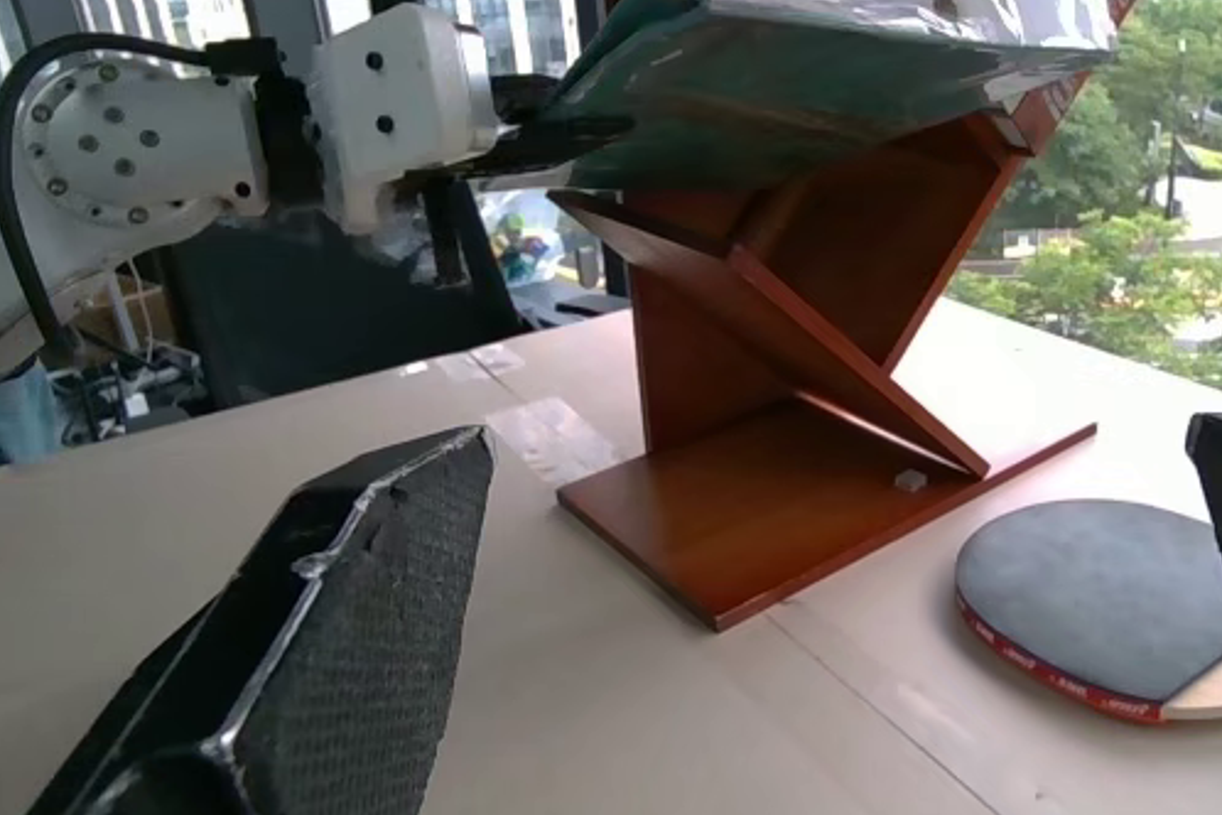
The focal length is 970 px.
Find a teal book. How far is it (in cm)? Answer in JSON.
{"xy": [810, 52], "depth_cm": 26.2}
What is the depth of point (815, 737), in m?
0.371
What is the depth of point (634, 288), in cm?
54.0
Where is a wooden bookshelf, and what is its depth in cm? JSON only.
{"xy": [786, 423], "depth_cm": 60.1}
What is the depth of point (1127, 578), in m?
0.423
